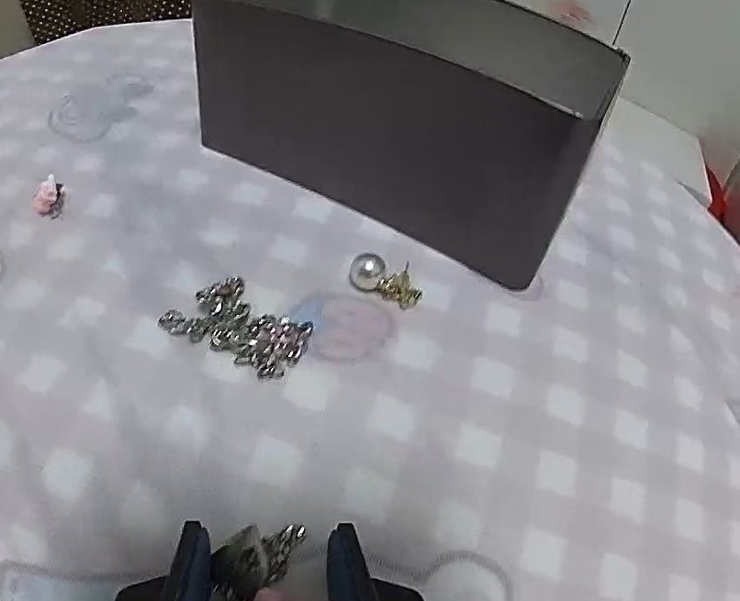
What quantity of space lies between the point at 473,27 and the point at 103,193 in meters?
0.168

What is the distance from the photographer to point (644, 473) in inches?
5.95

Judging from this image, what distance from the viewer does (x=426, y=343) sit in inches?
6.65

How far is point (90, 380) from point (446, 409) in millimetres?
100

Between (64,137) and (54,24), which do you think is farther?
(54,24)

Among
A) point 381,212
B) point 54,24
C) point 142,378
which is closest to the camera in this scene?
point 142,378

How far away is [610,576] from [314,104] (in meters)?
0.168

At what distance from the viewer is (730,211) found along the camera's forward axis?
42.30 inches

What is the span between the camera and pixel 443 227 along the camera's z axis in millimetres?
190

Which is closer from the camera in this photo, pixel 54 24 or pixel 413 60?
pixel 413 60

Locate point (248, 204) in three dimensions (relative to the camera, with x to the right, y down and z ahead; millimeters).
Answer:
(-43, -36, 201)

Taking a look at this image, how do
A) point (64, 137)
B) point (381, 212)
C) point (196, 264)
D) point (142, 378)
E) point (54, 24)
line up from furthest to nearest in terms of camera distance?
point (54, 24) → point (64, 137) → point (381, 212) → point (196, 264) → point (142, 378)

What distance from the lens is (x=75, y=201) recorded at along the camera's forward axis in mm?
192

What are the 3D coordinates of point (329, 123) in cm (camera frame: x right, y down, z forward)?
(-1.2, -6.0, 18.6)

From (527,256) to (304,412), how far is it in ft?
0.290

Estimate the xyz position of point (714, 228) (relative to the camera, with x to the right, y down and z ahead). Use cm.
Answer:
(18.0, -4.5, 25.4)

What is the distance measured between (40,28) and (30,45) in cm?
3.6

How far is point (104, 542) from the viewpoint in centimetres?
11.3

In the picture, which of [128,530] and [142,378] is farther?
[142,378]

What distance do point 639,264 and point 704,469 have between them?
9.1 cm

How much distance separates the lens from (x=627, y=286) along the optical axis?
20.6cm

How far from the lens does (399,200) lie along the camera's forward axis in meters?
0.193

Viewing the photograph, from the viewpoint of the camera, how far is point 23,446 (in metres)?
0.125
